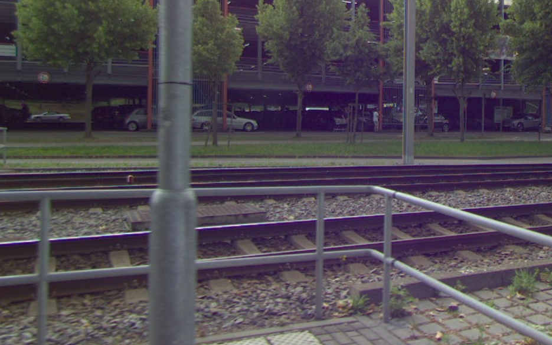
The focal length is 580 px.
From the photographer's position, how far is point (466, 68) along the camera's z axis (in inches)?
1160

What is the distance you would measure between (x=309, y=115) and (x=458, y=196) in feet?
136

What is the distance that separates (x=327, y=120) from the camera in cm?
4820

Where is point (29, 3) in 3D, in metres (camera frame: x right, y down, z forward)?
(-10.75, -7.28, 27.46)

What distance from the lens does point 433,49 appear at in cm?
3032

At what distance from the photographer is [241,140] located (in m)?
27.5

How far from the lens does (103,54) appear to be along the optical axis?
100ft

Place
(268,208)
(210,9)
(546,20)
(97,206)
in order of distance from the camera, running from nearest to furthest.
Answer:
(268,208) < (97,206) < (210,9) < (546,20)

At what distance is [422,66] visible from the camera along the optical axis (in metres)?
33.9

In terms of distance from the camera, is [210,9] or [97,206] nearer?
[97,206]

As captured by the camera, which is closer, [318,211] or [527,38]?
[318,211]

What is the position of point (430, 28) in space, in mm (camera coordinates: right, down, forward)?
(8449, -7584, 30654)

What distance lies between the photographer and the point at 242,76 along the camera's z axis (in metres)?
40.1

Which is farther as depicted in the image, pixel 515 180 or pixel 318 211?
pixel 515 180

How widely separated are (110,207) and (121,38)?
21015 mm

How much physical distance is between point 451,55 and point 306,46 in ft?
26.3

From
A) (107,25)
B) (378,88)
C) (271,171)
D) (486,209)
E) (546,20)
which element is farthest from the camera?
(378,88)

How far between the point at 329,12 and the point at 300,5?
2606mm

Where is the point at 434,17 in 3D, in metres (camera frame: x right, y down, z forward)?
(8.32, -7.84, 29.27)

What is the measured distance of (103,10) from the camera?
27571mm

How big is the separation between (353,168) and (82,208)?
6.57 meters

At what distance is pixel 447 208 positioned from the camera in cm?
777

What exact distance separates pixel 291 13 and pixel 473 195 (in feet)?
74.6
